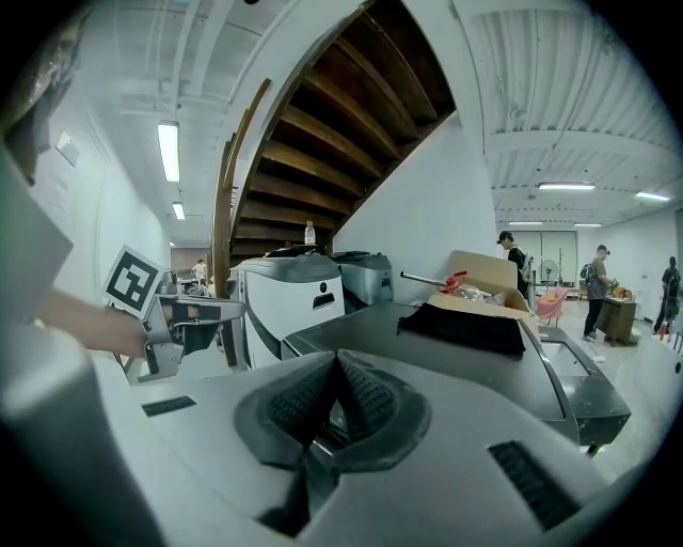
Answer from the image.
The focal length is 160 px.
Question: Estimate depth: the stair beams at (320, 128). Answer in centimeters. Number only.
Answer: 92

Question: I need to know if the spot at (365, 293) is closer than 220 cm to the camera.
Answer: yes

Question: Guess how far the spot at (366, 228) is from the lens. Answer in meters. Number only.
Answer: 1.78

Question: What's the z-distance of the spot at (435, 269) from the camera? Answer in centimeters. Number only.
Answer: 137

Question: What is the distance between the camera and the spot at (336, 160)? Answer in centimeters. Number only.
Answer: 124

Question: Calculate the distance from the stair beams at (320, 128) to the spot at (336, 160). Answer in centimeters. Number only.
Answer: 34

